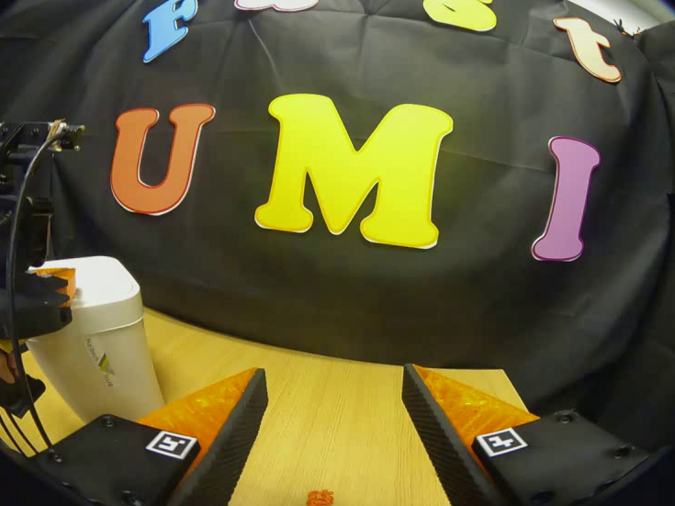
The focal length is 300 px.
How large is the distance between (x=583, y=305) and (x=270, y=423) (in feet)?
2.481

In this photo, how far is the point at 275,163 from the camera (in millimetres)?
560

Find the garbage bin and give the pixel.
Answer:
(100, 343)

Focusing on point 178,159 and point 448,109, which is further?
point 178,159

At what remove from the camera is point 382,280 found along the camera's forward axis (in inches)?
22.82

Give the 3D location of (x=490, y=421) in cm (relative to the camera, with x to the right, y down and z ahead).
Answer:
(5.8, 7.3, 8.3)

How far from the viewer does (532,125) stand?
17.92 inches

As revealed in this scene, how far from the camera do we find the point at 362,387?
579 mm

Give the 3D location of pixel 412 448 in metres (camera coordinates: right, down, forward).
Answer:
(0.134, 0.399, 0.402)

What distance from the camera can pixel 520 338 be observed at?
58.5 cm

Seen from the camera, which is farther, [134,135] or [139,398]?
[134,135]

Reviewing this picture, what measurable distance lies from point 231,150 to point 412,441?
0.755 meters

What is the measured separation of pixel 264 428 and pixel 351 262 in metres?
0.403

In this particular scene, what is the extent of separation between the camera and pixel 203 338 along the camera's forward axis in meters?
0.669

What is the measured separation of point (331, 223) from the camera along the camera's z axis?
566 millimetres

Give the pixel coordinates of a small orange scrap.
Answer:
(319, 500)

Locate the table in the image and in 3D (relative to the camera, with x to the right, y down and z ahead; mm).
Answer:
(335, 444), at (-3, 379, 410)

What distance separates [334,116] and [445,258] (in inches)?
15.23

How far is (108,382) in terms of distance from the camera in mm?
290
